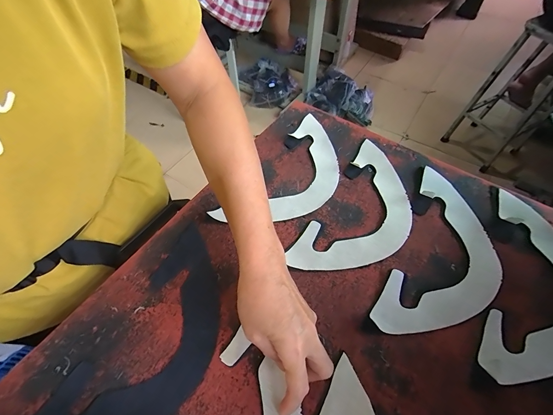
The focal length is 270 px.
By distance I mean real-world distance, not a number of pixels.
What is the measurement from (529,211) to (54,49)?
0.531 meters

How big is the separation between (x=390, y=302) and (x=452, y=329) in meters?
0.069

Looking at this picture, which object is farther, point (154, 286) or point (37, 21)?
point (154, 286)

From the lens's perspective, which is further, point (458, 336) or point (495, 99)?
point (495, 99)

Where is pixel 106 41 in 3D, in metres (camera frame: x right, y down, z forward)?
(-0.126, -0.122, 0.199)

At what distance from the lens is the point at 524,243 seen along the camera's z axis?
351 millimetres

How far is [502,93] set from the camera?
1.422 metres

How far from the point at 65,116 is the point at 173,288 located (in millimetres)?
213

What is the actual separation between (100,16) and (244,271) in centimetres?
22.0

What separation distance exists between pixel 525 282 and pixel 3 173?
516 mm

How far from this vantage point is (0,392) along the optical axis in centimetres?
26.8

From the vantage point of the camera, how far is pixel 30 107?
0.170 m

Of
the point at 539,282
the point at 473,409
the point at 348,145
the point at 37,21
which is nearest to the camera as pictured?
the point at 37,21

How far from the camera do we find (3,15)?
0.468 feet

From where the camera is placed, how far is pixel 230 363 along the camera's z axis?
9.96 inches

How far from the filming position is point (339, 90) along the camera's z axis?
1.674 metres

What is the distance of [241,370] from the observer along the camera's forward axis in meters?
0.279

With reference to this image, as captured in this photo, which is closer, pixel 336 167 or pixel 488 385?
pixel 488 385

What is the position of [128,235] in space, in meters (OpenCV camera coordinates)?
(-0.219, 0.042, 0.399)

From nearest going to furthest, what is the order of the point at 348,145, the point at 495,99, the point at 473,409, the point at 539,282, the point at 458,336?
1. the point at 473,409
2. the point at 458,336
3. the point at 539,282
4. the point at 348,145
5. the point at 495,99

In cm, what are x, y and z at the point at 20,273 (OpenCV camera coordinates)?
(-24.6, 6.3, 25.8)

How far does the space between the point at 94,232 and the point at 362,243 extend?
0.346 metres

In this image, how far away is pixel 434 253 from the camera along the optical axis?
34.8 cm
